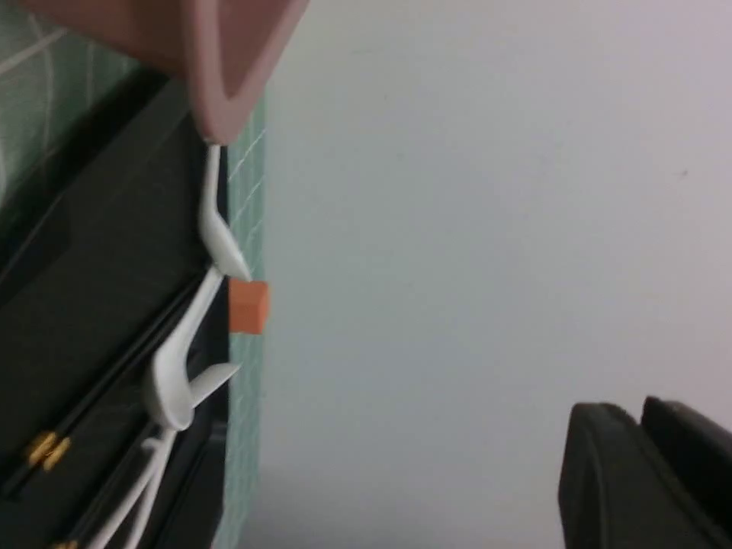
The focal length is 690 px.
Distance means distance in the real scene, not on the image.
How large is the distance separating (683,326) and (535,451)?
209 mm

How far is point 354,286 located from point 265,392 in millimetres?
180

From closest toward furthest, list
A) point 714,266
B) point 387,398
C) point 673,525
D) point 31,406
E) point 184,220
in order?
point 673,525
point 31,406
point 184,220
point 714,266
point 387,398

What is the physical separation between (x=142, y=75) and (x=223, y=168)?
0.14m

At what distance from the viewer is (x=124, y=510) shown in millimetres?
407

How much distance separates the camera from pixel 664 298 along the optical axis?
25.79 inches

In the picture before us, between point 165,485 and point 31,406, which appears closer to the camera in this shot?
point 31,406

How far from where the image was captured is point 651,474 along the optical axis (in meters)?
0.09

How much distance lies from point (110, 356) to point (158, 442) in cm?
10.7

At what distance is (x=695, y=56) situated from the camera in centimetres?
55.5

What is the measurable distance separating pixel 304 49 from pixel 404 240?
0.653ft

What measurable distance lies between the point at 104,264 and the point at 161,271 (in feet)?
0.26

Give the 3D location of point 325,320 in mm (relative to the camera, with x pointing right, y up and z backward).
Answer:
(-43, -49, -729)

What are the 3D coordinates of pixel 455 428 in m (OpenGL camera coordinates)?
(0.100, -0.172, -0.764)

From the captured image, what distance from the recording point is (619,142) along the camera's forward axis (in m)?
0.60

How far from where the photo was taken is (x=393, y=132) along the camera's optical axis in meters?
0.62

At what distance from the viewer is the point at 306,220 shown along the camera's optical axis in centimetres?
68.0

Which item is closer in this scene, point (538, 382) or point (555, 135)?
point (555, 135)

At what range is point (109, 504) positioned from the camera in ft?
1.31

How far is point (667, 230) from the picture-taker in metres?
0.62

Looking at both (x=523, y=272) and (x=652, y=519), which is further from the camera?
(x=523, y=272)

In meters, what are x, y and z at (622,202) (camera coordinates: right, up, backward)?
(0.229, 0.064, -0.619)

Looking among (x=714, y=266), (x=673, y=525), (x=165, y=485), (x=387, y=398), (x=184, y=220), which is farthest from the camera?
(x=387, y=398)
